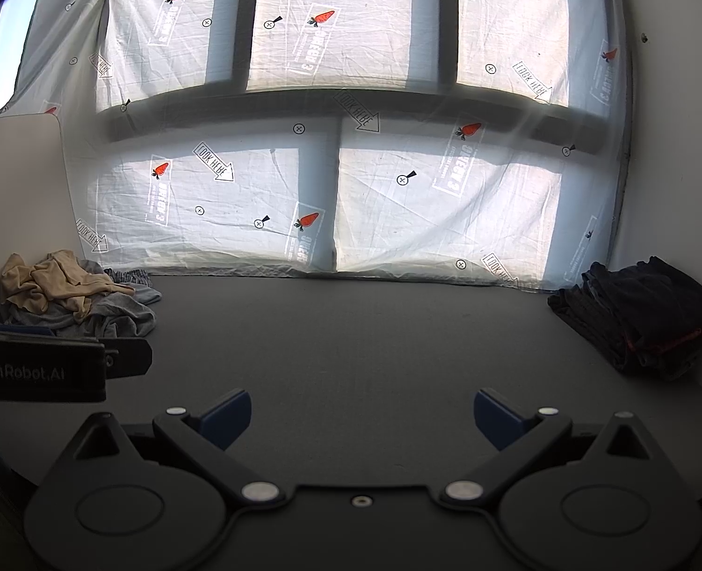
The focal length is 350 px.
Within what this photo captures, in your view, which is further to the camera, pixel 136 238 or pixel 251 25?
pixel 136 238

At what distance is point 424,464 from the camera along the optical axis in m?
0.404

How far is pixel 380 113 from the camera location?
2.613 ft

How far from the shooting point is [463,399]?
20.47 inches

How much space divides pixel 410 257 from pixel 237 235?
497 mm

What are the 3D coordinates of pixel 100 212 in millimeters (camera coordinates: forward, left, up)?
(881, 795, 241)

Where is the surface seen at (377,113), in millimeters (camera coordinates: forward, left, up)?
(797, -61, 429)

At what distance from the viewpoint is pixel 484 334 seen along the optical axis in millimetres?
709

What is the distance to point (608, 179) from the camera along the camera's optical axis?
2.604ft

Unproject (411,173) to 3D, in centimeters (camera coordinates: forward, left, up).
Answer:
(85.3, -15.3, 28.8)

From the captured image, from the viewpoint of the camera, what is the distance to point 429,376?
1.900 ft

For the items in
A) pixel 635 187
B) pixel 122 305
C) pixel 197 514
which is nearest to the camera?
pixel 197 514

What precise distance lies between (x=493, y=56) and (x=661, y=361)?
82.9 cm

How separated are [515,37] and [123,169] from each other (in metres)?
1.184

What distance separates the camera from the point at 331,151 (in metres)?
0.843

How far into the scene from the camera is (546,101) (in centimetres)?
73.6

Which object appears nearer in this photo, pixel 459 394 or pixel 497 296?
pixel 459 394

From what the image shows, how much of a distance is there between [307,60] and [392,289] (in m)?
0.652

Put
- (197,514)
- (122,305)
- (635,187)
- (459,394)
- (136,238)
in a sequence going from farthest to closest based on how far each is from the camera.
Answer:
(136,238) > (635,187) > (122,305) > (459,394) > (197,514)

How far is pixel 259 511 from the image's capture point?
0.160ft

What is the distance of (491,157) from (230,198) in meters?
0.711

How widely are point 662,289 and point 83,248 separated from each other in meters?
1.533

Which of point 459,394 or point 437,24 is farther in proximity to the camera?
point 437,24
